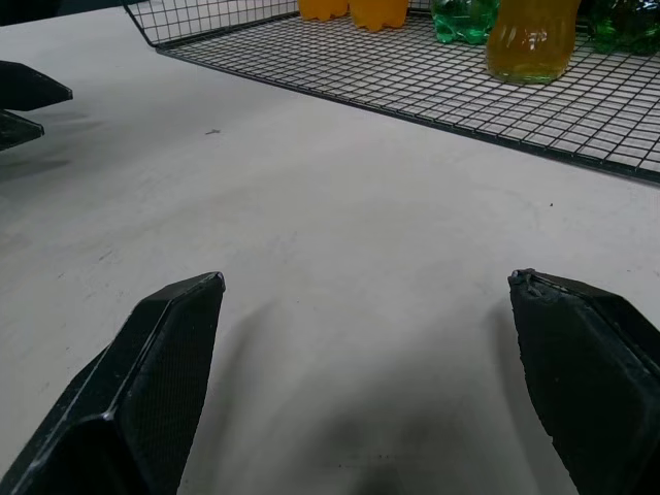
point <187, 292> distance from viewpoint:
8.2 cm.
point <187, 414> depth:
7.5 cm.
point <607, 149> distance from viewpoint:
18.6 cm.
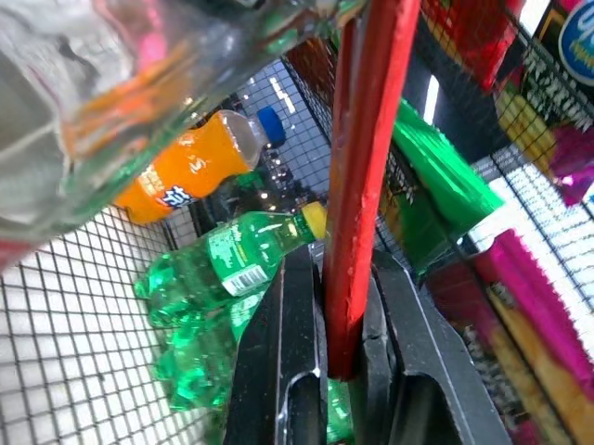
point <123, 405> distance from viewpoint:
21.5 cm.
point <105, 291> depth:
25.0 cm.
point <291, 176> distance from viewpoint:
44.4 cm.
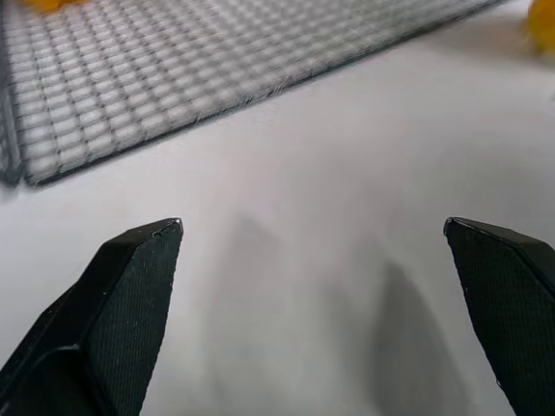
point <93, 18> distance from viewpoint:
24.6 cm.
point <285, 219> depth:
13.4 cm.
point <225, 280> distance from viewpoint:
12.0 cm.
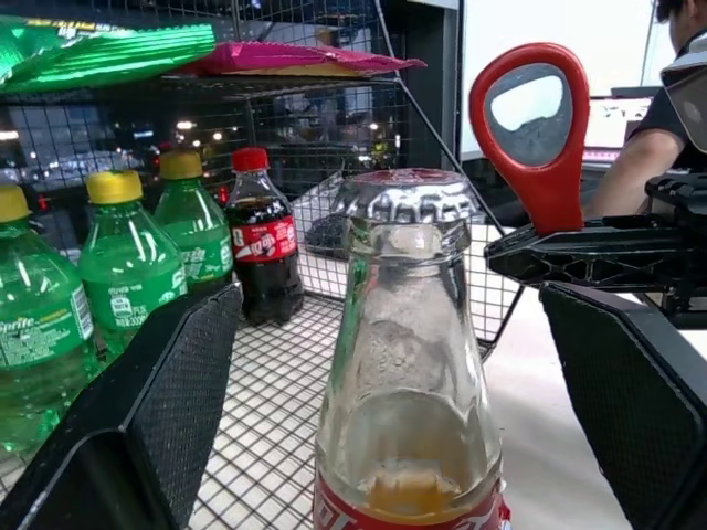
point <454, 314> distance from viewpoint:
10.0 cm.
point <22, 69> depth:
13.9 cm.
point <574, 235> distance from viewpoint:
17.0 cm.
